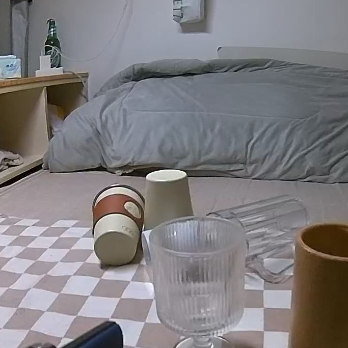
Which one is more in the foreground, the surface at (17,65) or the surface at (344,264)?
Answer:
surface at (344,264)
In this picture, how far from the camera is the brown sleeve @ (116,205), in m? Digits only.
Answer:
0.514
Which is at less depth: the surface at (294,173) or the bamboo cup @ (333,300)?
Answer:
bamboo cup @ (333,300)
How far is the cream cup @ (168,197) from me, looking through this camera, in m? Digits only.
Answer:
0.493
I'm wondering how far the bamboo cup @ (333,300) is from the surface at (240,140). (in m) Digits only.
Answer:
0.911
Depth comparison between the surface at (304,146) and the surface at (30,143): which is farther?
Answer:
surface at (30,143)
